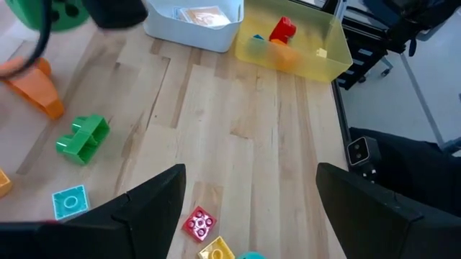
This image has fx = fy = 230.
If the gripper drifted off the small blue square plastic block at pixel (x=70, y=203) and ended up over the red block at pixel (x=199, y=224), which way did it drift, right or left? right
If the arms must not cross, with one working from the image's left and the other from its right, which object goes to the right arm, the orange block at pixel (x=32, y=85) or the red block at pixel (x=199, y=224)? the red block
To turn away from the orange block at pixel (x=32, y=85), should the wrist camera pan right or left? right
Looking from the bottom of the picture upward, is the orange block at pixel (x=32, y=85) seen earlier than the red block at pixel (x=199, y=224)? no
